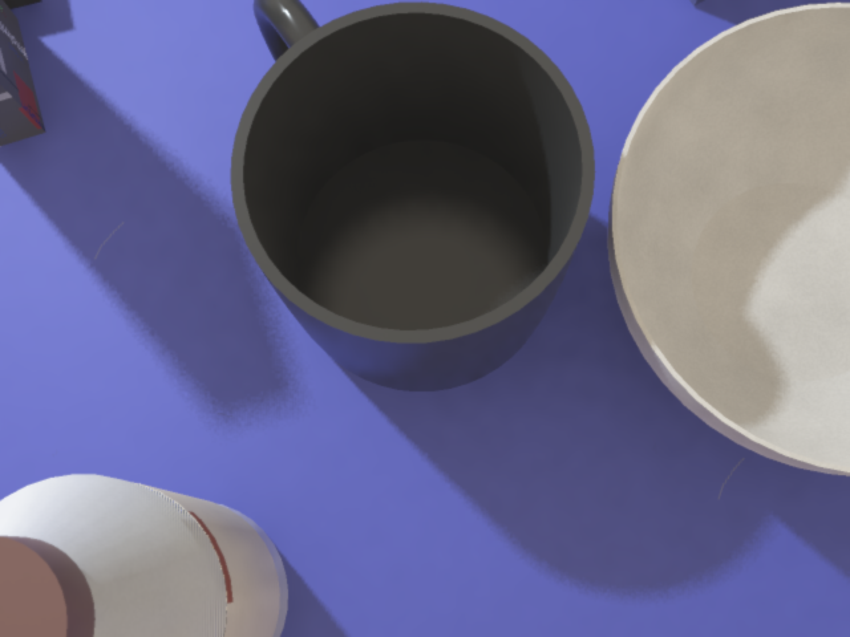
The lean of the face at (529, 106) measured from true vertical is 0 degrees.
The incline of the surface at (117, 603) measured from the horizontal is 61 degrees.
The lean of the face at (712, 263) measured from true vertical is 90 degrees.
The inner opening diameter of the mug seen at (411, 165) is 3.2 inches.
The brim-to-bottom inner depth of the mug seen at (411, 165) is 2.9 inches.
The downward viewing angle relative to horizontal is 76 degrees.
